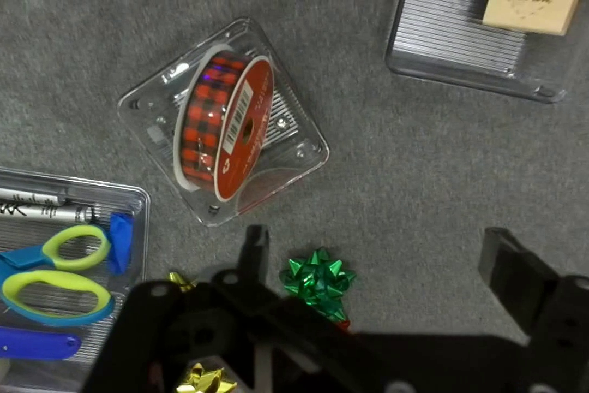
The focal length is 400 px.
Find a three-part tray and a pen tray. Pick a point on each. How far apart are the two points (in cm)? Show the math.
Three-part tray: pixel (448, 41), depth ≈ 30.5 cm
Pen tray: pixel (141, 234), depth ≈ 34.8 cm
Gap in the image plane ≈ 29.3 cm
Depth gap = 34.8 − 30.5 = 4.3 cm
Straight-line distance = √(gap in the image plane² + depth gap²) = √(29.3² + 4.3²) = 29.6 cm
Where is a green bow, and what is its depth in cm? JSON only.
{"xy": [318, 275], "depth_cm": 35.1}
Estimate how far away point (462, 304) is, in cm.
39.8
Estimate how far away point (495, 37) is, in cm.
30.6
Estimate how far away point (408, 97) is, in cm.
32.2
